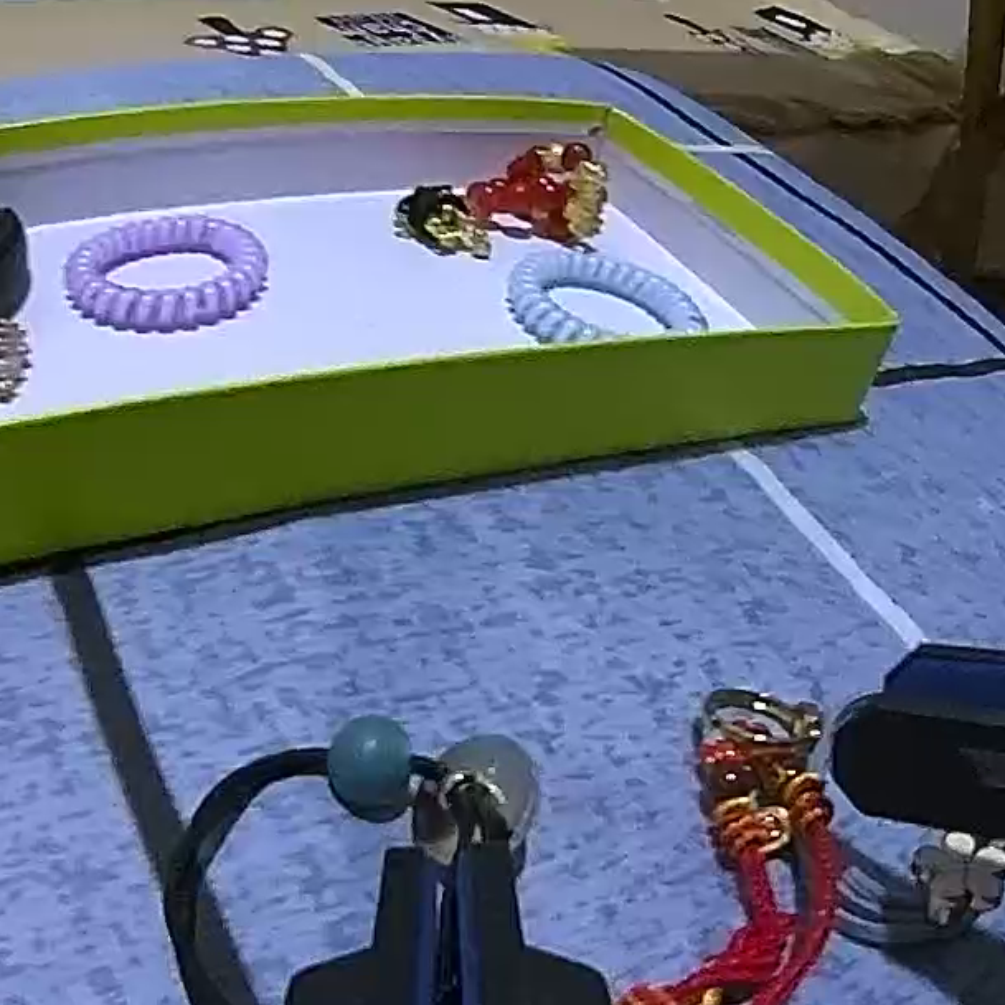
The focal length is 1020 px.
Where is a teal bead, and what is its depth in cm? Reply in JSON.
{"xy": [368, 754], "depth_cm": 15.1}
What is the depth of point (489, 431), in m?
0.20
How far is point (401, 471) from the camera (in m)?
0.20
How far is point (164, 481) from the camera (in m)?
0.18
